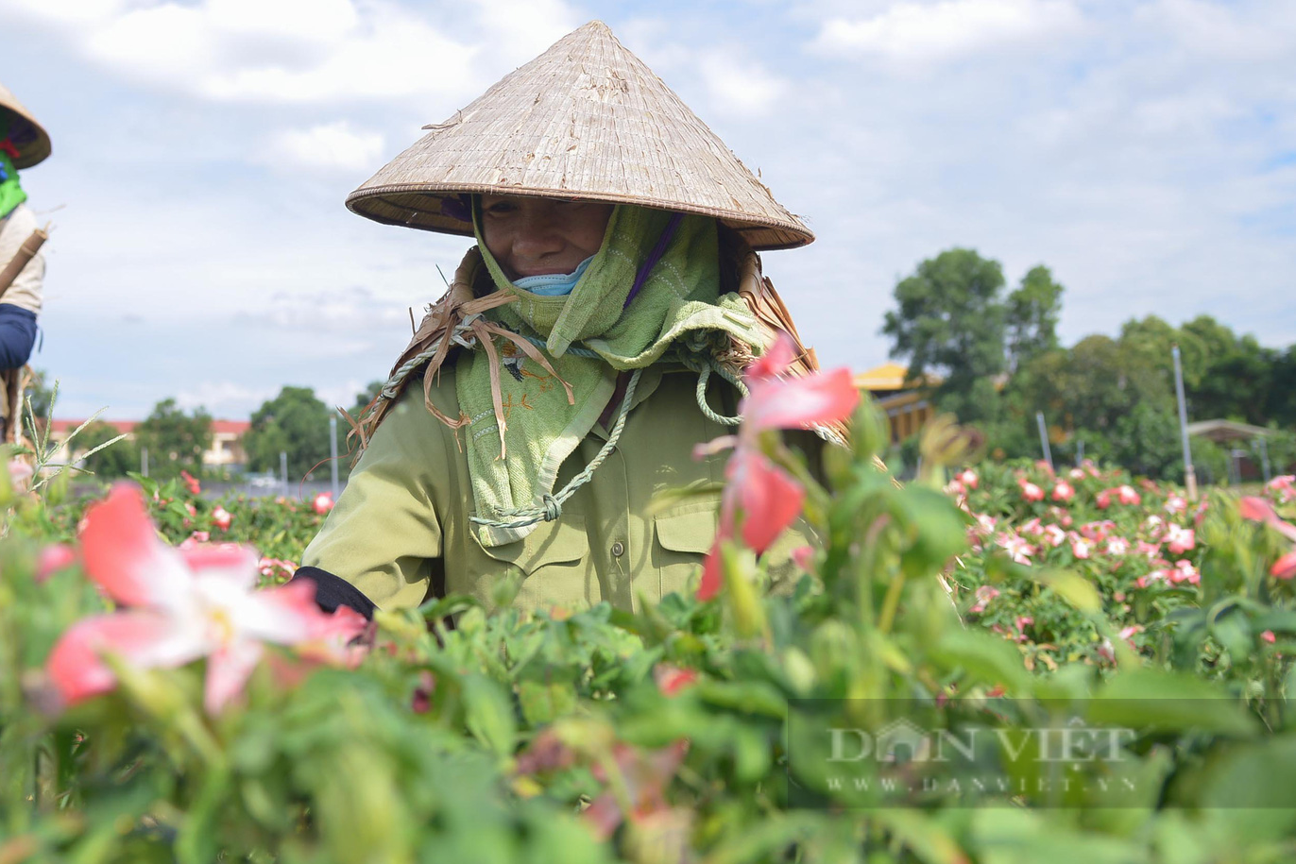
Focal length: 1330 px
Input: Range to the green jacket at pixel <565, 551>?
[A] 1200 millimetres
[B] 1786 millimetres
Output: [A] 1200 millimetres
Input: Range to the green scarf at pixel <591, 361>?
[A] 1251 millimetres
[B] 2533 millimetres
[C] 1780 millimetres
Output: [A] 1251 millimetres
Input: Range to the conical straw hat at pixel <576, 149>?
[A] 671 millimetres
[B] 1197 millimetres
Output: [B] 1197 millimetres
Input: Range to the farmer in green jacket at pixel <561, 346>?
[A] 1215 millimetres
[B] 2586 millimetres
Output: [A] 1215 millimetres
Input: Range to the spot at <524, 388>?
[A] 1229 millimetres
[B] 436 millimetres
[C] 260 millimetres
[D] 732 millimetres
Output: [A] 1229 millimetres
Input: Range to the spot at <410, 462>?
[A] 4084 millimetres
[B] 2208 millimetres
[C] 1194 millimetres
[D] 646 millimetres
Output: [C] 1194 millimetres
